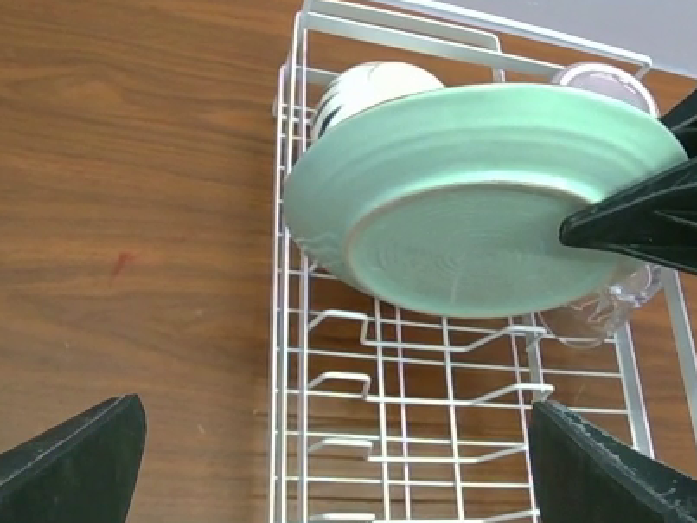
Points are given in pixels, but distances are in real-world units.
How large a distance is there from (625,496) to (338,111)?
0.374 m

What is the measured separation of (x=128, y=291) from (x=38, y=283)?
0.183 feet

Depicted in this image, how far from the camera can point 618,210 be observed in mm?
272

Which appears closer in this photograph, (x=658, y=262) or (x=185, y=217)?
(x=658, y=262)

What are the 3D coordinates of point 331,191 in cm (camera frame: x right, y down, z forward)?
(-0.7, -3.0, 30.0)

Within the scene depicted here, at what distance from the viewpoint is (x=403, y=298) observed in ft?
1.215

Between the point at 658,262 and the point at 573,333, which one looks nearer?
the point at 658,262

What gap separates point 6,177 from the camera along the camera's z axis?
0.466 m

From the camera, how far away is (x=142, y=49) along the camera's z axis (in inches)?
21.32

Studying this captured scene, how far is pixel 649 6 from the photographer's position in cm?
63.9

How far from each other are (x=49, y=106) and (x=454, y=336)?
1.107 ft

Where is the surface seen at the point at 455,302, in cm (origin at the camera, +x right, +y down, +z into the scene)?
(5.9, 2.3, 36.8)

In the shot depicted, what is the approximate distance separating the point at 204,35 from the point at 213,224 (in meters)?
0.175

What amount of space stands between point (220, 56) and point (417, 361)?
0.962 feet

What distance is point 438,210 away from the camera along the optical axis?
0.954 feet

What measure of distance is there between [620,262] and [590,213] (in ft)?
0.200

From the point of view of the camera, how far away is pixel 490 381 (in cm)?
48.7

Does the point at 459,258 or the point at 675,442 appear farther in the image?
the point at 675,442

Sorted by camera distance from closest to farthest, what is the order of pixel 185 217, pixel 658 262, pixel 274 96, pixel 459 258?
pixel 658 262, pixel 459 258, pixel 185 217, pixel 274 96

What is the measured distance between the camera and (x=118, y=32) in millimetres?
543

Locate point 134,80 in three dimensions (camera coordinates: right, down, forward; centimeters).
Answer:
(-16.3, -13.7, 52.7)

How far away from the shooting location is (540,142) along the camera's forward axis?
26.0 cm

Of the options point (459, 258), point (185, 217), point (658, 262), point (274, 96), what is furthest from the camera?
point (274, 96)
